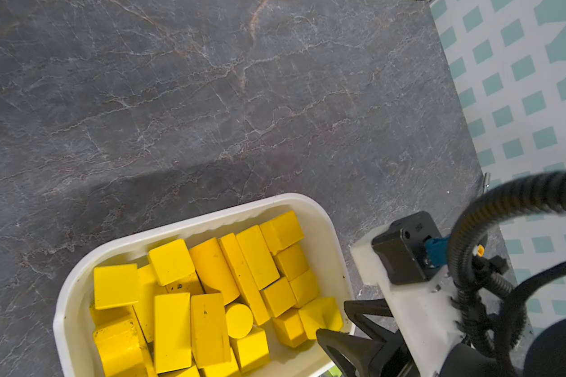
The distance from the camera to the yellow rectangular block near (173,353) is twenty-six centimetres.
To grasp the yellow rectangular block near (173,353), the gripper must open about three centimetres.
